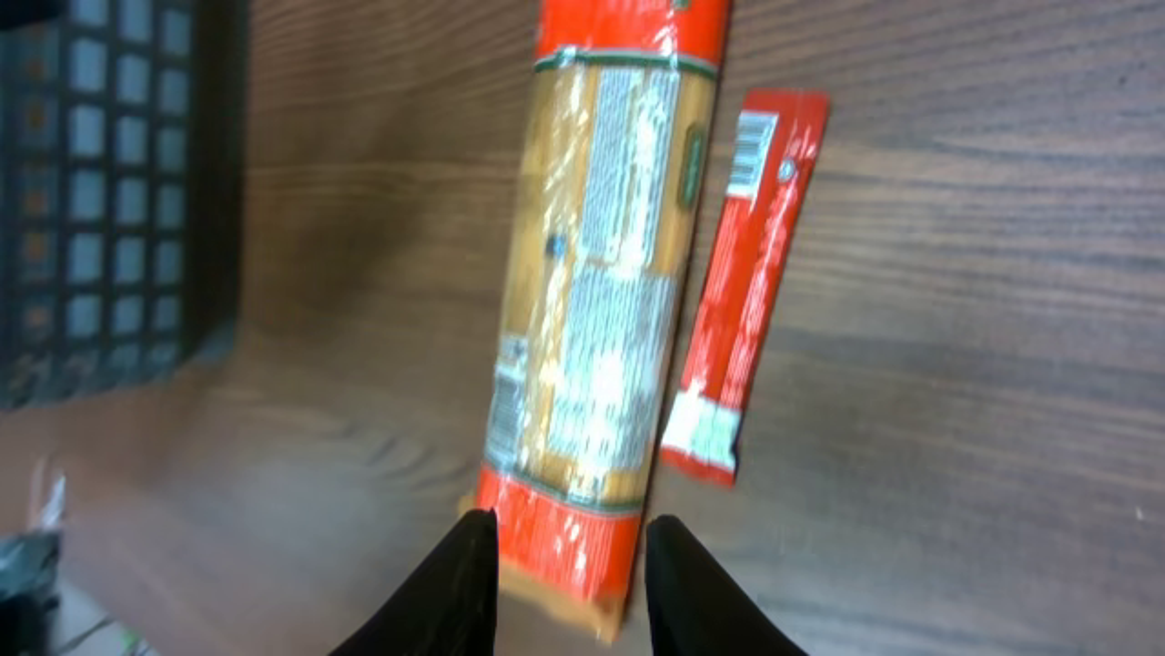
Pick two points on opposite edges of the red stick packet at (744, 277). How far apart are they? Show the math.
True size ≈ 15.8 cm
Opposite edges: (697, 478), (788, 91)
Size in the image = √((788 - 697)² + (478 - 91)²) = 398 px
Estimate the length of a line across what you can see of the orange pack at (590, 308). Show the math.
True size ≈ 7.8 cm
Opposite edges: (505, 296), (675, 321)
Size in the image = √((675 - 505)² + (321 - 296)²) = 172 px
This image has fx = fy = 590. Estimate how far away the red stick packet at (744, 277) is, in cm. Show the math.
Depth = focal length · true size / size in the image = 590 · 15.8 / 398 = 23.4 cm
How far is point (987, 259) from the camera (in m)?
0.198
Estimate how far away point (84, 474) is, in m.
0.581
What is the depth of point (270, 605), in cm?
42.0
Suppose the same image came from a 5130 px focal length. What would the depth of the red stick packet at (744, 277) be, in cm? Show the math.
Depth = focal length · true size / size in the image = 5130 · 15.8 / 398 = 203.7 cm
